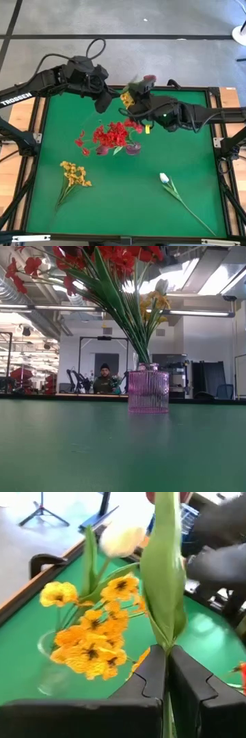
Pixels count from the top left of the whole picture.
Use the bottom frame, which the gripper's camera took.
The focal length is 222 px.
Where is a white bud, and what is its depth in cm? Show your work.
Position in the image: (125, 539)
Endpoints: (113, 518), (143, 538)
Apparent size = sqrt((143 - 113)^2 + (538 - 518)^2) = 36 px
True size ≈ 3.0 cm
Depth = focal length * true size / apparent size = 222 * 3.0 / 36 = 18.5 cm
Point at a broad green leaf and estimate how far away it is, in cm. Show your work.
Position in the image: (162, 581)
Endpoints: (140, 573), (184, 570)
Apparent size = sqrt((184 - 140)^2 + (573 - 570)^2) = 44 px
True size ≈ 2.2 cm
Depth = focal length * true size / apparent size = 222 * 2.2 / 44 = 11.1 cm
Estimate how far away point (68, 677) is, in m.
0.417
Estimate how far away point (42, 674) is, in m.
0.403
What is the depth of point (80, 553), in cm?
60.2
